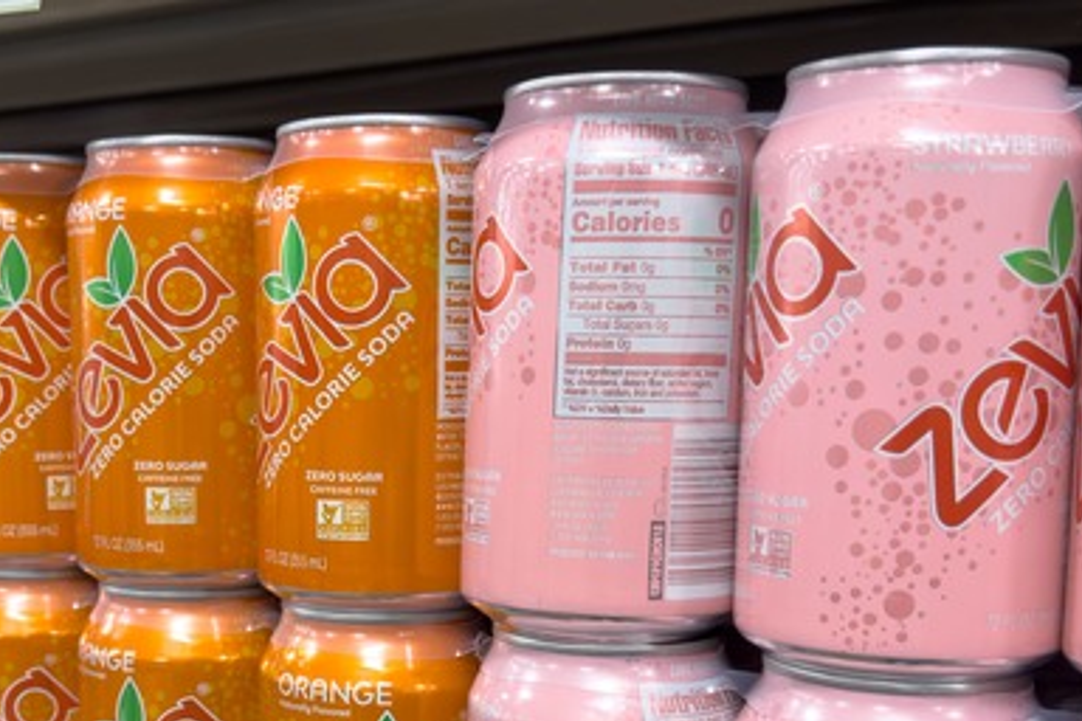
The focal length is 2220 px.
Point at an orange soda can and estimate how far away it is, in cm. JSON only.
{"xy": [364, 359], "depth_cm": 54.7}
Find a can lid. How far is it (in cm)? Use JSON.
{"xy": [931, 60], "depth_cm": 46.9}
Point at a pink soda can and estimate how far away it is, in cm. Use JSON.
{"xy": [911, 364], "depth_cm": 47.1}
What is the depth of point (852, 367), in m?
0.476
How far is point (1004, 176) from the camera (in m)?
0.465
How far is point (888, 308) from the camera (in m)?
0.471
